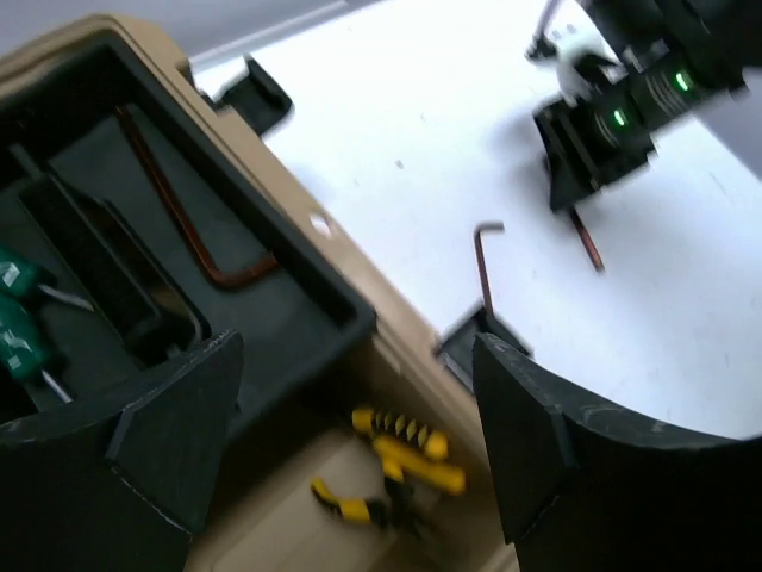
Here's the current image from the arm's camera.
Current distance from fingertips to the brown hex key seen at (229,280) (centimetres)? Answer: Approx. 18.1 cm.
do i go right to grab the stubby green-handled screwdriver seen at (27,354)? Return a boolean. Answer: False
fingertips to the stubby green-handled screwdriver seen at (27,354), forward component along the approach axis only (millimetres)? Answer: Approx. 59 mm.
